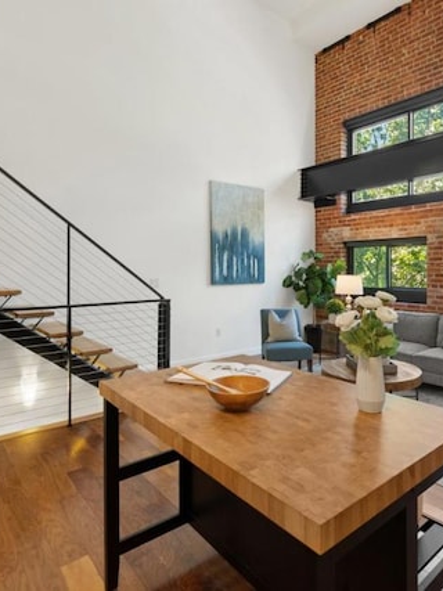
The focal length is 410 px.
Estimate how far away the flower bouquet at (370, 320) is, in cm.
134.9
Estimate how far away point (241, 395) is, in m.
1.31
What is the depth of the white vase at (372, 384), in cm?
131.5
